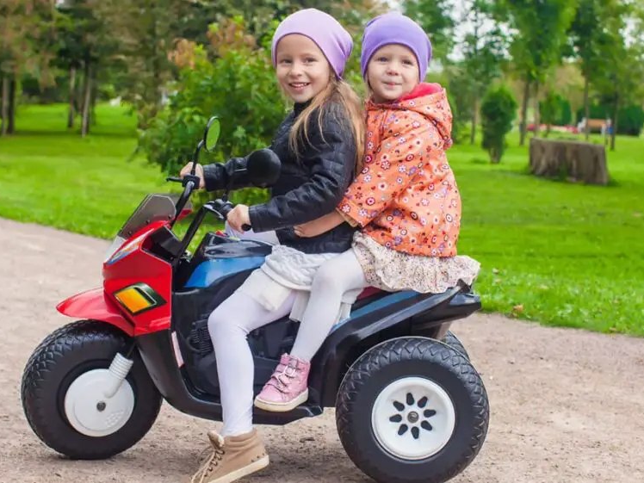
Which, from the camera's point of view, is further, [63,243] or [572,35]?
[572,35]

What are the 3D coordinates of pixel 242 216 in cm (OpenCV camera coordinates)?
(-28, -9, 411)

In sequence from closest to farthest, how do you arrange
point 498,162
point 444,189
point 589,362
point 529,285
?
point 444,189 → point 589,362 → point 529,285 → point 498,162

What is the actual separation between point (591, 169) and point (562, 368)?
18323 mm

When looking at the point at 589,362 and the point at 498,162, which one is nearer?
the point at 589,362

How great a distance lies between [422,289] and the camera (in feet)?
14.1

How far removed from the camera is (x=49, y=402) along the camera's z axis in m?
4.47

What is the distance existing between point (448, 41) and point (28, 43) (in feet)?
46.5

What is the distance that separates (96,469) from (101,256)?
6521mm

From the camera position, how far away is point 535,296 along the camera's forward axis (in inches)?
354

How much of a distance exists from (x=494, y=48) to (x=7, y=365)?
35.7m

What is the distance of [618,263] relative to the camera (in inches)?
470

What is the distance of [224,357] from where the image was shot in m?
4.24

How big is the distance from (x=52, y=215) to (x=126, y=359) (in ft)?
33.1

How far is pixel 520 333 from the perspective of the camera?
25.4 feet

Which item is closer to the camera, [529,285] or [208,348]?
[208,348]

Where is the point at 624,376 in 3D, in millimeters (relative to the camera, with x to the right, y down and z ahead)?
(1661, 742, 6549)

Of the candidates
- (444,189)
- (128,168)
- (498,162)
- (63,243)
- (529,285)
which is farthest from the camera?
(498,162)

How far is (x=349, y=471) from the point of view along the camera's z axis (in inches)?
181

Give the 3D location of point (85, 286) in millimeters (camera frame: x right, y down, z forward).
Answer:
(-1809, 343, 9067)

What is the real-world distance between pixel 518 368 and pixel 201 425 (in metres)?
2.16

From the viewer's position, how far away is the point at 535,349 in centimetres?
723

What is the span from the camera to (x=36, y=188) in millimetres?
19415
